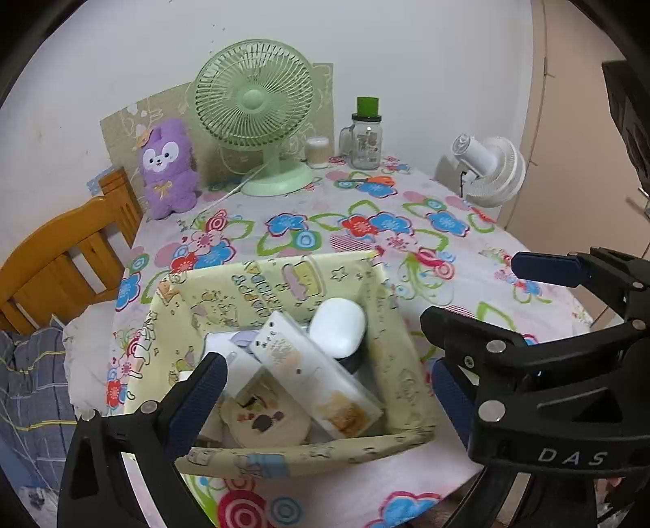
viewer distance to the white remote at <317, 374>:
18 cm
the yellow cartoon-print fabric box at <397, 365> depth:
15 cm
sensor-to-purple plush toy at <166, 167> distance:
40 cm
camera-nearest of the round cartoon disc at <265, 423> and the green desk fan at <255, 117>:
The round cartoon disc
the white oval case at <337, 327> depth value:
21 cm
